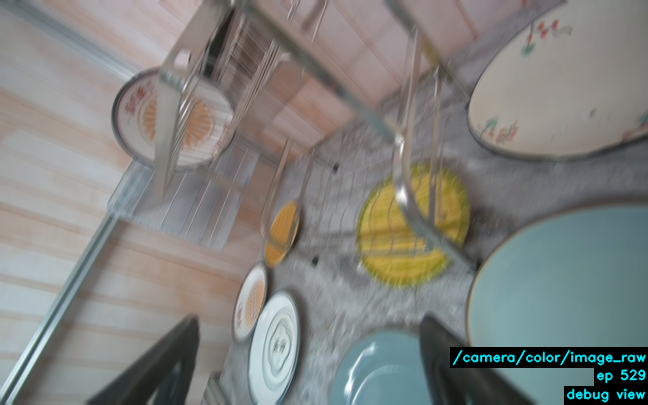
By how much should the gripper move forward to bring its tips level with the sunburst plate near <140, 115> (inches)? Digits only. 12.7
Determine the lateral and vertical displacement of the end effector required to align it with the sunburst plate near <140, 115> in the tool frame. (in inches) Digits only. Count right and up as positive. -10.4, 1.4
